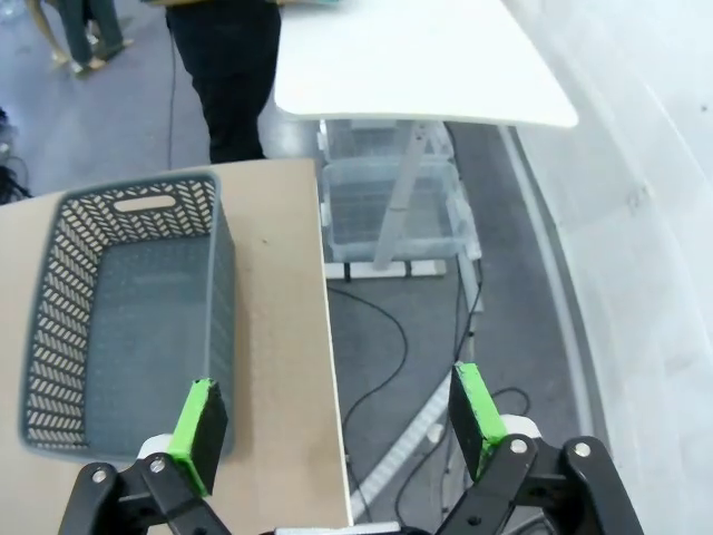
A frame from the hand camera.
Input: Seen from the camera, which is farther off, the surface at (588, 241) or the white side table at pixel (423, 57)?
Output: the surface at (588, 241)
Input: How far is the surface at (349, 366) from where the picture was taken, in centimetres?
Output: 133.6 centimetres
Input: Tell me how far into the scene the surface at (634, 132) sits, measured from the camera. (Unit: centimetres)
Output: 99.5 centimetres
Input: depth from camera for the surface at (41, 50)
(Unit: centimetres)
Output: 212.5 centimetres
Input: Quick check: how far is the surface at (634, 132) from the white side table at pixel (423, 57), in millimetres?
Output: 784 millimetres
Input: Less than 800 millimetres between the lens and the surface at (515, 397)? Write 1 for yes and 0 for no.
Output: 0
